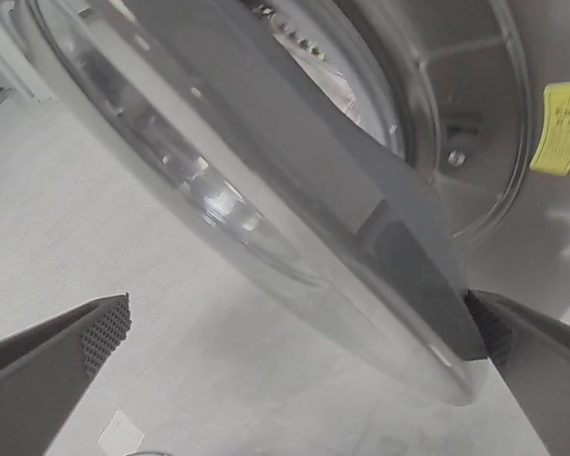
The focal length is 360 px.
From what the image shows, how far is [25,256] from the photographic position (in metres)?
1.110

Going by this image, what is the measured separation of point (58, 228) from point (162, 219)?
1.573 feet

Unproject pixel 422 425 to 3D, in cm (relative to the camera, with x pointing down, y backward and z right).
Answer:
(29.6, -49.5, 19.3)

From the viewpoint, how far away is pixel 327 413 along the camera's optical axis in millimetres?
558

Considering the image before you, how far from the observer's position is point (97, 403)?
2.354 ft

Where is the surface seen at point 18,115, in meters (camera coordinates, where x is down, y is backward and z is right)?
(-0.608, -1.886, -1.716)

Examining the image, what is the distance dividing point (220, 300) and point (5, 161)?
1745 millimetres

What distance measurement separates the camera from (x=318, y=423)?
0.556m

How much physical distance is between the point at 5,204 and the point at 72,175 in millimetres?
450

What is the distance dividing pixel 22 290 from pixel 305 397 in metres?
0.963

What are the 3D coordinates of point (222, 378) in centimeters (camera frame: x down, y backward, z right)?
(27.7, -65.6, -11.2)

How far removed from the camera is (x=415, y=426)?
49.8 centimetres

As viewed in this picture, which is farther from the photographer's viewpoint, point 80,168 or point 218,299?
point 80,168

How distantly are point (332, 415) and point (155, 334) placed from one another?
40.2 cm

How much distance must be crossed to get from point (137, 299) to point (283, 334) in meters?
0.381

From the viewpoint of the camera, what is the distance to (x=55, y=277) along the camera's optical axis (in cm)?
99.4

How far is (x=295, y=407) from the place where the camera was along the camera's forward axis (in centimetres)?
58.2

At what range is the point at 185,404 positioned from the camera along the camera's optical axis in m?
0.655

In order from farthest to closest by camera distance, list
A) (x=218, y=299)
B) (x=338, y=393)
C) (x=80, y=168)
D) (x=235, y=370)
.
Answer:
(x=80, y=168) > (x=218, y=299) > (x=235, y=370) > (x=338, y=393)

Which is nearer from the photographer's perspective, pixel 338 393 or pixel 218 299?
pixel 338 393

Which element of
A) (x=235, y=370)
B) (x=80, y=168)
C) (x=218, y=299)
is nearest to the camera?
(x=235, y=370)

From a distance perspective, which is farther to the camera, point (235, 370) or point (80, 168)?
point (80, 168)

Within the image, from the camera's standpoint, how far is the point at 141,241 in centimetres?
92.7
